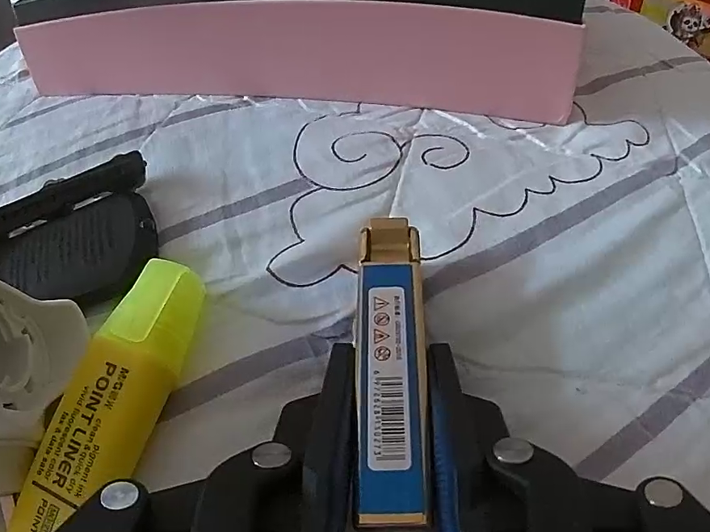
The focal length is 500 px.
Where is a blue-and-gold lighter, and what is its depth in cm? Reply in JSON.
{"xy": [394, 496], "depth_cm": 8.1}
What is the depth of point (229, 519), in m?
0.06
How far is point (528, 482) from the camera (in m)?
0.07
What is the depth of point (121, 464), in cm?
9.5
